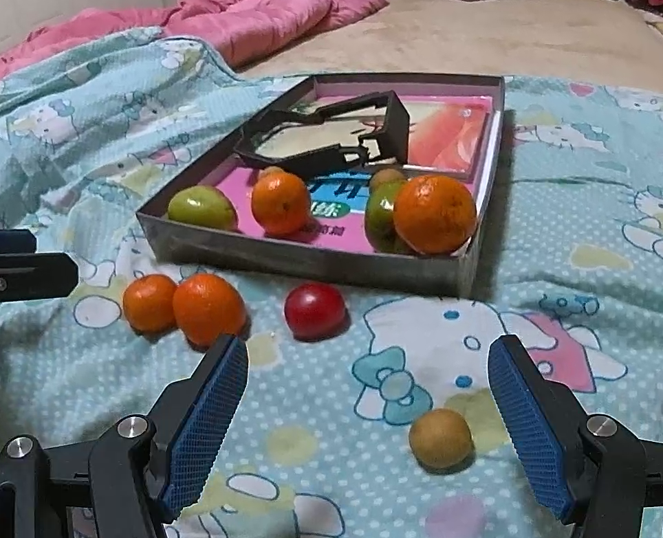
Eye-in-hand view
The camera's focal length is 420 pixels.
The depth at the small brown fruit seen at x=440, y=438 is 146 millimetres.
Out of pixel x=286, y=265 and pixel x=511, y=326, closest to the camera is pixel x=511, y=326.
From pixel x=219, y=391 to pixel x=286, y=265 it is 142 millimetres.
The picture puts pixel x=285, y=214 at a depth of 259 millimetres.
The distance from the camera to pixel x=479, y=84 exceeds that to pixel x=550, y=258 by 189 millimetres.
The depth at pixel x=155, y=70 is 535 millimetres.
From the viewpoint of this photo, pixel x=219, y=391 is 97 millimetres away.
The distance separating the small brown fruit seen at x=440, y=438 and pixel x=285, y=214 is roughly 164 millimetres.
